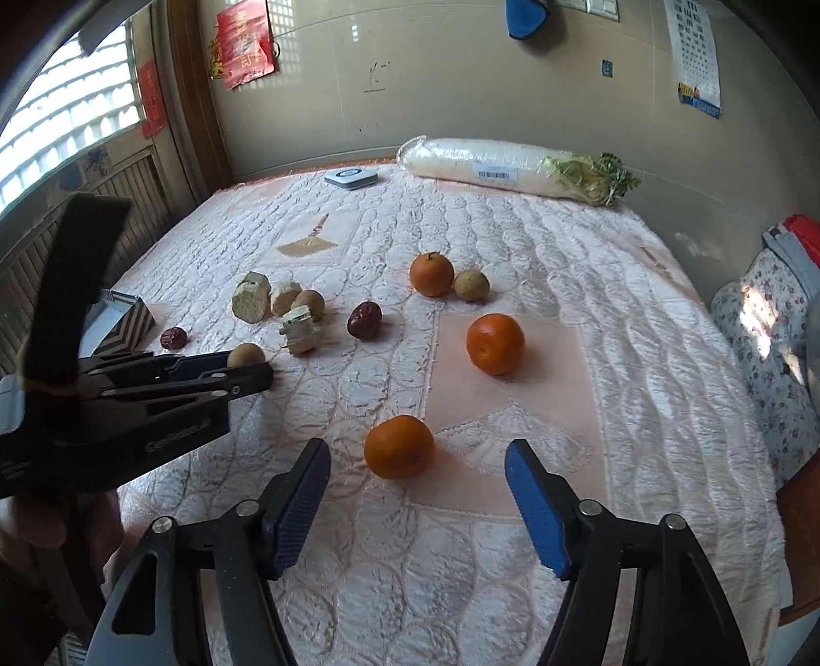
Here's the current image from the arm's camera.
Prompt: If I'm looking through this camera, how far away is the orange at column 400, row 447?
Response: About 12.8 cm.

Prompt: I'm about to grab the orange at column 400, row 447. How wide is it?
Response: About 3.1 cm.

